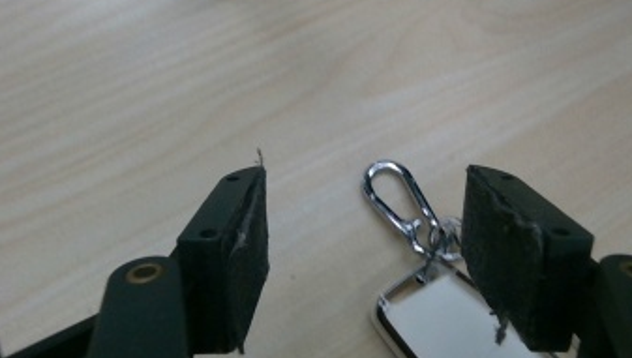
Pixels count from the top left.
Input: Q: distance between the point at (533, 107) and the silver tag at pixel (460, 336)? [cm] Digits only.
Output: 12.2
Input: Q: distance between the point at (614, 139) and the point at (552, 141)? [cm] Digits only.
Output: 3.2
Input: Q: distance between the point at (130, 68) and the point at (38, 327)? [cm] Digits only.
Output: 11.6
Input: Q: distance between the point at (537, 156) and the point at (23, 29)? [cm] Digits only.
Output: 25.7
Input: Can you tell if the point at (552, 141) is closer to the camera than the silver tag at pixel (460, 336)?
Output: nope
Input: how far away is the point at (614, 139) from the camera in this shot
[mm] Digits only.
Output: 192
